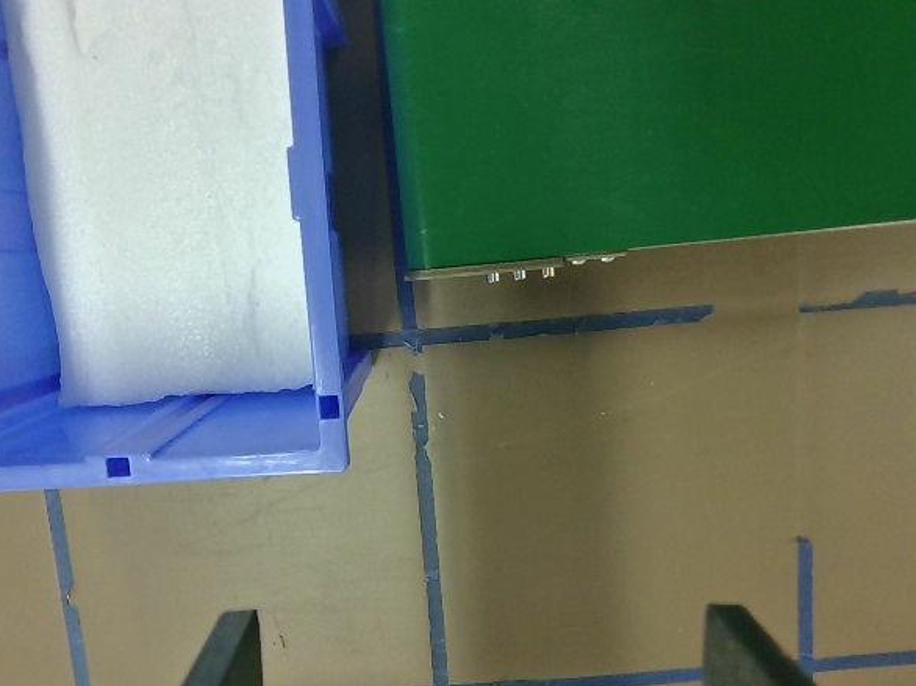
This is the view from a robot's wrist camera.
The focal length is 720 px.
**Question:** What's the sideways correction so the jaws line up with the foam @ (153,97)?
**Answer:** 0.160 m to the left

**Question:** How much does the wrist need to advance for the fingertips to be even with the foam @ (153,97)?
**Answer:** 0.256 m

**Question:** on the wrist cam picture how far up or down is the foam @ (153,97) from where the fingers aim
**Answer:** 0.176 m up

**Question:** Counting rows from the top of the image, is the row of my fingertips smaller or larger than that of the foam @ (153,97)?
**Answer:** larger

